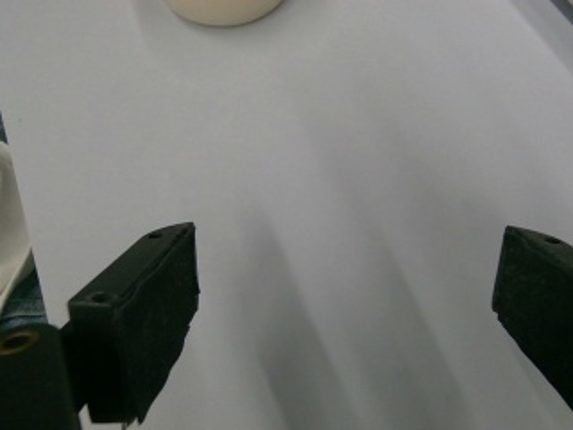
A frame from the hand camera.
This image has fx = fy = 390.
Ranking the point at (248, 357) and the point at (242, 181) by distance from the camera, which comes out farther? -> the point at (242, 181)
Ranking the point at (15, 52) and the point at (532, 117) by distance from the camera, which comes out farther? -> the point at (15, 52)
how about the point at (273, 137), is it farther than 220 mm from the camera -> no
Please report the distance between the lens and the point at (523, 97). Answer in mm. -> 146 mm
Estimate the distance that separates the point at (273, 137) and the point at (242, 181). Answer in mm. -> 21 mm
